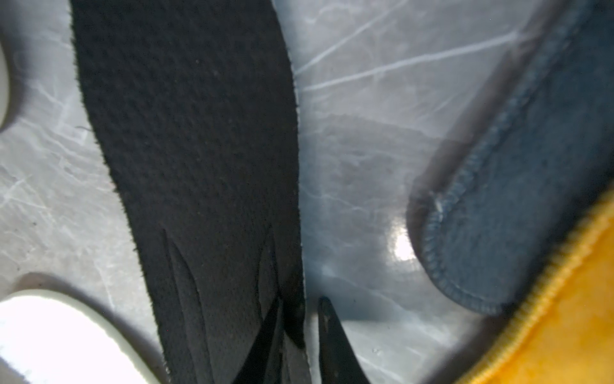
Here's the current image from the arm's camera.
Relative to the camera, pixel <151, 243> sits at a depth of 9 cm.
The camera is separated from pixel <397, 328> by 10 cm.
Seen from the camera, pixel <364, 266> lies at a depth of 9 cm.
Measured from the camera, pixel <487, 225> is 8 cm away.
